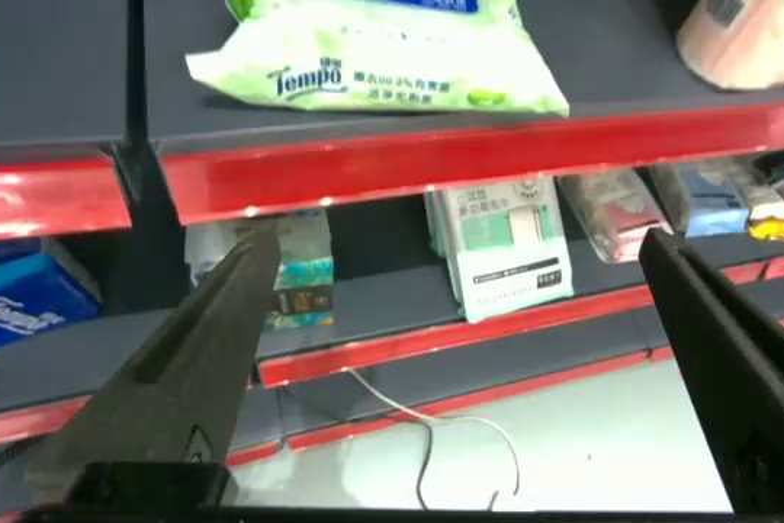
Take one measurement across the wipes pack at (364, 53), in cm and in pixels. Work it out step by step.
True span ≈ 17.4 cm
Edges: (211, 51), (540, 57)
Apparent span = √((540 − 211)² + (57 − 51)²) = 329 px
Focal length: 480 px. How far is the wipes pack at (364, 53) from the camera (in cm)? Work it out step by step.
Distance from the camera = focal length × true span ÷ apparent span = 480 × 17.4 ÷ 329 = 25.4 cm
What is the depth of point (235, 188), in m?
0.265
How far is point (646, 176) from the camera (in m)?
0.867
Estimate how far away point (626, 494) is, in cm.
109.3
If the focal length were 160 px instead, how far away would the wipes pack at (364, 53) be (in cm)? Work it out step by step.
Distance from the camera = focal length × true span ÷ apparent span = 160 × 17.4 ÷ 329 = 8.5 cm
